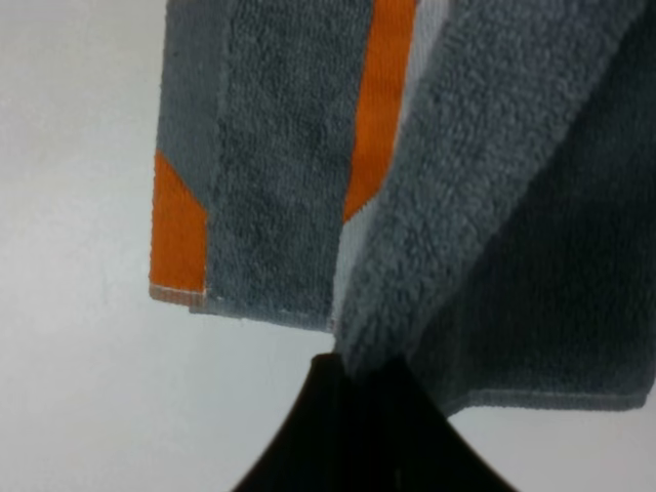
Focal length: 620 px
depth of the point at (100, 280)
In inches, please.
Approx. 9.3 in.
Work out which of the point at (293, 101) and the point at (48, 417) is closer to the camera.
The point at (293, 101).
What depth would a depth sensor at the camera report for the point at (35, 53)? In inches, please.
Approx. 8.8 in.
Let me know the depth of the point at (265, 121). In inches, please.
Approx. 8.4 in.
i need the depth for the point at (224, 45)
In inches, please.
Approx. 8.2 in.
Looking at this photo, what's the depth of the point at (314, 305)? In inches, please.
Approx. 8.9 in.
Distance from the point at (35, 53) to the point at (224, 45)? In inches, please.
Approx. 2.8 in.
